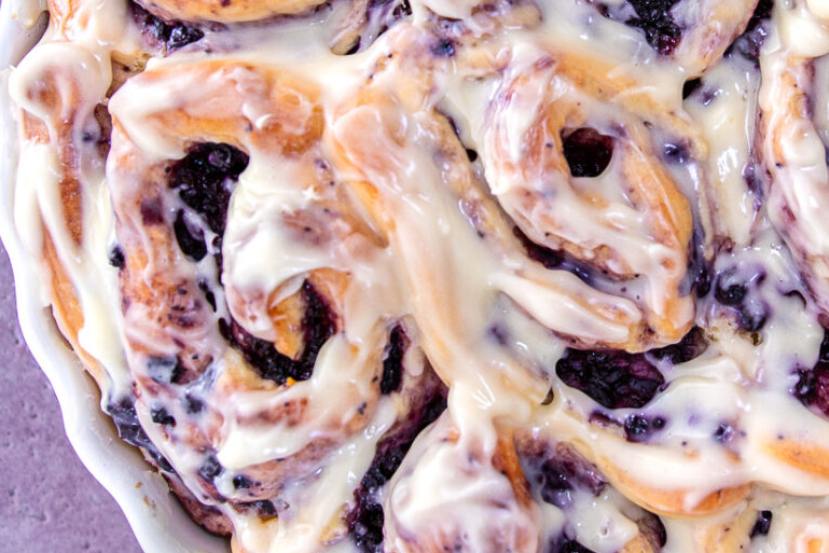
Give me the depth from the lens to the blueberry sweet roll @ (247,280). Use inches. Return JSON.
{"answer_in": 13.7}
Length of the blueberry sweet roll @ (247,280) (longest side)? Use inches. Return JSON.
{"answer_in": 3.3}
